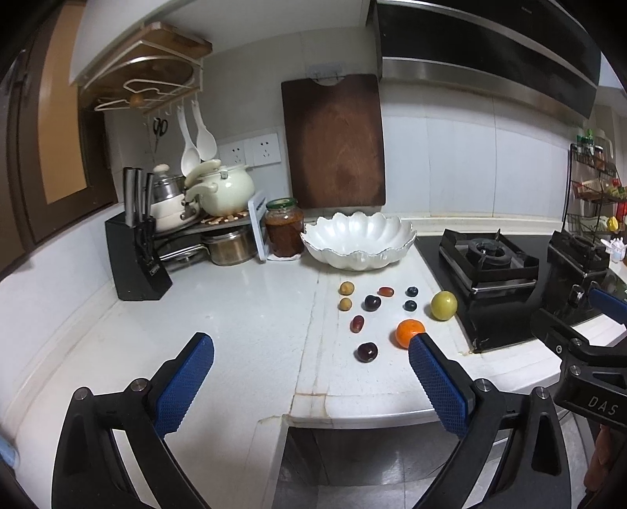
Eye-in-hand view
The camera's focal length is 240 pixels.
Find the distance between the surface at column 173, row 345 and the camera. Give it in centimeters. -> I'd say 37.6 cm.
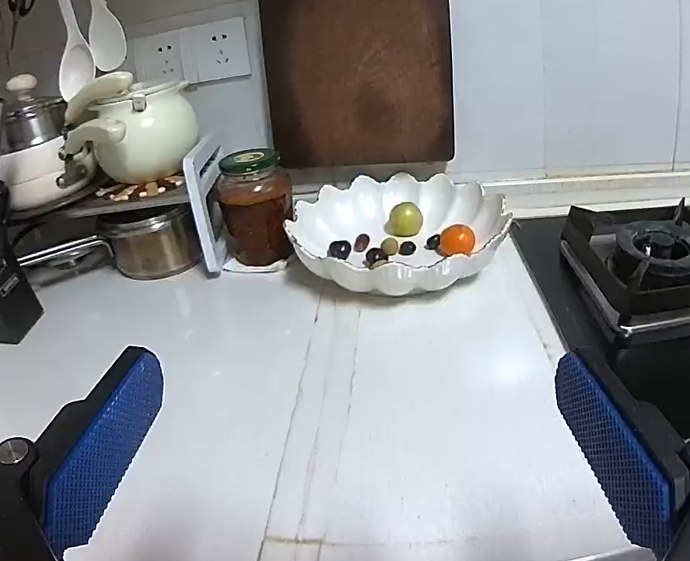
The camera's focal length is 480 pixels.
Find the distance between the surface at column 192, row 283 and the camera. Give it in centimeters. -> I'd say 62.8 cm.
